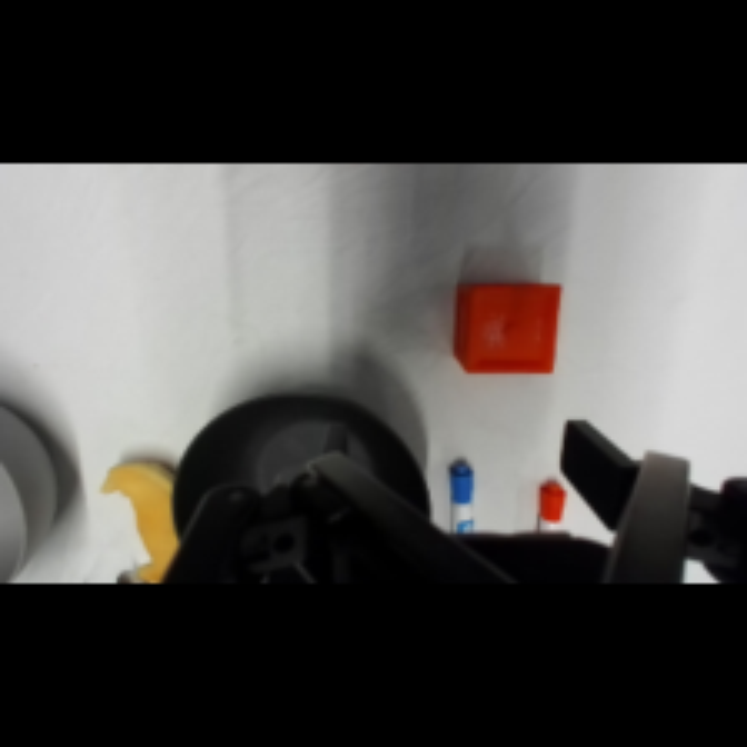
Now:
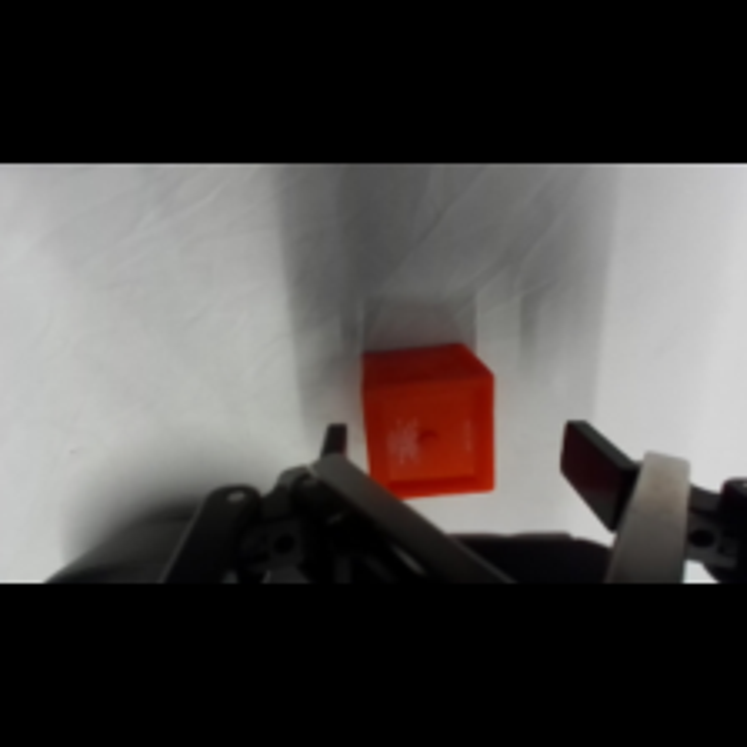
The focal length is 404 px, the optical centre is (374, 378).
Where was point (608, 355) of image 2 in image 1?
[636, 302]
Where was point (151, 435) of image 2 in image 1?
[296, 331]
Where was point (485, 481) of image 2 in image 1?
[547, 366]
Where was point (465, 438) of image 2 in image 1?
[536, 331]
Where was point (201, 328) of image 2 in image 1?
[347, 254]
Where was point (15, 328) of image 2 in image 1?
[218, 242]
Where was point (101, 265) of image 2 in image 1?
[287, 203]
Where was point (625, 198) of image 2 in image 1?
[655, 188]
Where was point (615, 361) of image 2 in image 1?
[641, 307]
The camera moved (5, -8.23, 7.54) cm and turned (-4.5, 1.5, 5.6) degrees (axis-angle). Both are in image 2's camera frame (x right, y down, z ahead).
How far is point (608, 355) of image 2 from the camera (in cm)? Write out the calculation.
In image 1: (636, 302)
Lens distortion: small
Corrected for the turn = (636, 302) rotated by (4.5, -1.5, -5.6) degrees = (616, 245)
Disparity in y = 245 - 355 = -110 px
Pixels from centre = 245 - 378 = -133 px
Depth = (focal length * move down - pixels from centre * move ahead) / disparity = (404 * (-8.23) - (-133) * 7.54) / (-110) = (-3324.92 - (-1002.82)) / (-110) = -2322.1 / (-110) = 21.1 cm
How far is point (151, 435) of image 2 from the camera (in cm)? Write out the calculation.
In image 1: (296, 331)
Lens distortion: small
Corrected for the turn = (296, 331) rotated by (4.5, -1.5, -5.6) degrees = (278, 307)
Disparity in y = 307 - 435 = -128 px
Pixels from centre = 307 - 378 = -71 px
Depth = (focal length * move down - pixels from centre * move ahead) / disparity = (404 * (-8.23) - (-71) * 7.54) / (-128) = (-3324.92 - (-535.34)) / (-128) = -2789.58 / (-128) = 21.8 cm
